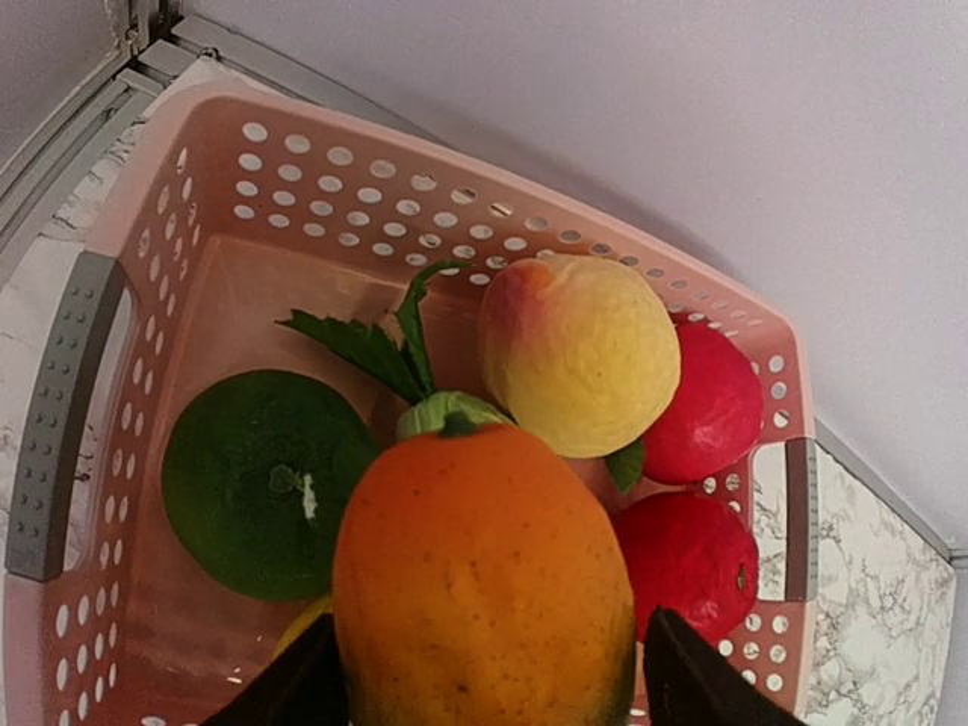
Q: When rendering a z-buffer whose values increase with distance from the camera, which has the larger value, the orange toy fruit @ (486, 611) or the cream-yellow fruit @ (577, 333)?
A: the cream-yellow fruit
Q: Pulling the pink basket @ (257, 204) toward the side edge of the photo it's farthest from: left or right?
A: right
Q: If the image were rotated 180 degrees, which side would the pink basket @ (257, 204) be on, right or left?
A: right
